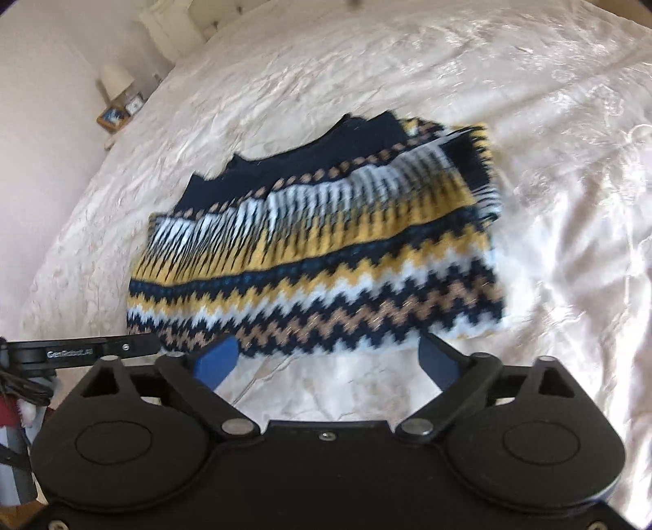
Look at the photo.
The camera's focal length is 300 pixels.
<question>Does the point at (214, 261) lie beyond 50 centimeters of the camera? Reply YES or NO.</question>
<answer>NO</answer>
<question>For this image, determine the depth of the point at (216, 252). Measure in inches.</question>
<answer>About 12 inches</answer>
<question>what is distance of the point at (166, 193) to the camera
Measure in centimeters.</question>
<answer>About 45 centimeters</answer>
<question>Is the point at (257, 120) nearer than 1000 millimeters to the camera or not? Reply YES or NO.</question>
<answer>YES</answer>
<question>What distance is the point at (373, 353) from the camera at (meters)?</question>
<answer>About 0.21 meters</answer>
